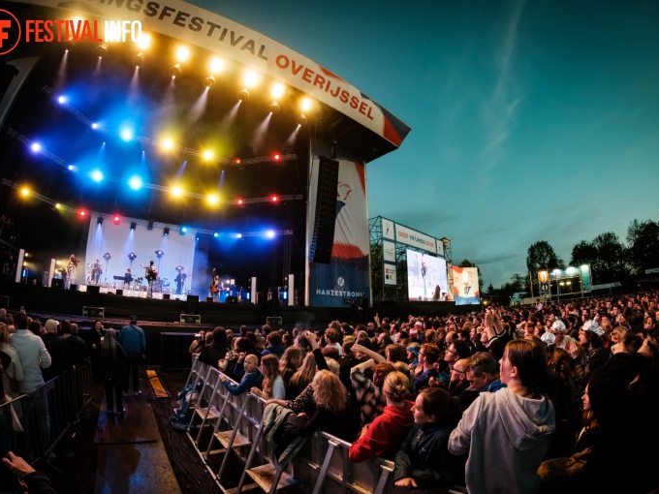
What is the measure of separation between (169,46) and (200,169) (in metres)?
7.76

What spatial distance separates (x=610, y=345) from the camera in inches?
245

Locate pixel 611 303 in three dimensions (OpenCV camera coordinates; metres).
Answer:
(11.79, 2.36, 14.95)

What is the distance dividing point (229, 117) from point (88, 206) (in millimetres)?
8532

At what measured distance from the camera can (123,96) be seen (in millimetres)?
14619

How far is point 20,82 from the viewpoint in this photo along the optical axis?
11403 mm

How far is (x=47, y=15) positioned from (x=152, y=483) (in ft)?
42.8

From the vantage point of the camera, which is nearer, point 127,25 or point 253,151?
point 127,25

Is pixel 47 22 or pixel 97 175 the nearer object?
pixel 47 22

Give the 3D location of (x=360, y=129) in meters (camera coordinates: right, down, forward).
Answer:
(1.53, -5.83, 18.03)

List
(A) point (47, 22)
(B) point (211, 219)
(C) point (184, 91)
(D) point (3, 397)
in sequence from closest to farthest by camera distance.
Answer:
(D) point (3, 397)
(A) point (47, 22)
(C) point (184, 91)
(B) point (211, 219)

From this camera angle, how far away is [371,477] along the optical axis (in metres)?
2.68

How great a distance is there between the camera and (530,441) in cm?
168

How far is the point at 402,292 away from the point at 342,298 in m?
7.37

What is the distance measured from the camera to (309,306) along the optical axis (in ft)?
53.2

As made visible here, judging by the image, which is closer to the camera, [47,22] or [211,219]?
[47,22]

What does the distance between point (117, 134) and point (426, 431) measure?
1883cm

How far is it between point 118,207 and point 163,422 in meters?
15.6

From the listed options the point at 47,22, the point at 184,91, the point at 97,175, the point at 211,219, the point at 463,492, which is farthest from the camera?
the point at 211,219

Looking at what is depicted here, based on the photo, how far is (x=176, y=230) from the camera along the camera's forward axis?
21014mm

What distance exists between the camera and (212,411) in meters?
6.45

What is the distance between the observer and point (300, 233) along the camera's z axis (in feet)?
61.1

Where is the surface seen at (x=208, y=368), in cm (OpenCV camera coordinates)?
(-213, 216, 651)
